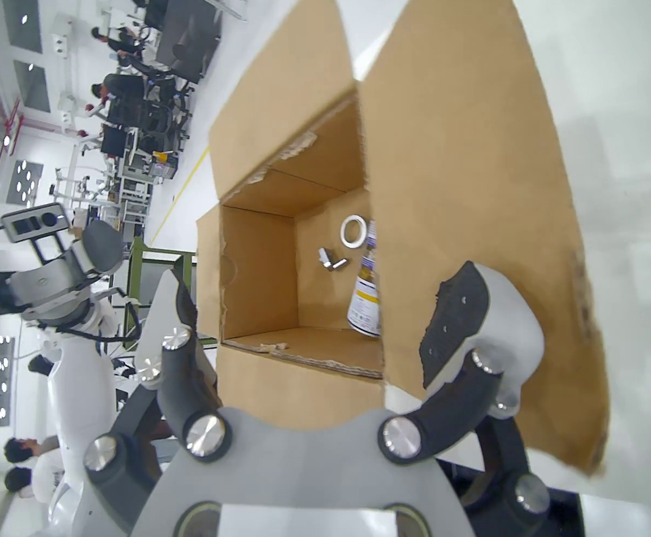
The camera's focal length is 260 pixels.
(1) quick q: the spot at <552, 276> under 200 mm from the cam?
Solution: Yes
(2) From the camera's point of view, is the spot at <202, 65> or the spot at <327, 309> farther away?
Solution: The spot at <202, 65>
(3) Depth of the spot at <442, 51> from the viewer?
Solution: ~139 mm
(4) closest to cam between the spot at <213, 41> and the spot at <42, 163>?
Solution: The spot at <213, 41>
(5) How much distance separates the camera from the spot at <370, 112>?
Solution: ~183 mm
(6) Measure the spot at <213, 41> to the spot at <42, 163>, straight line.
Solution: ~4280 mm
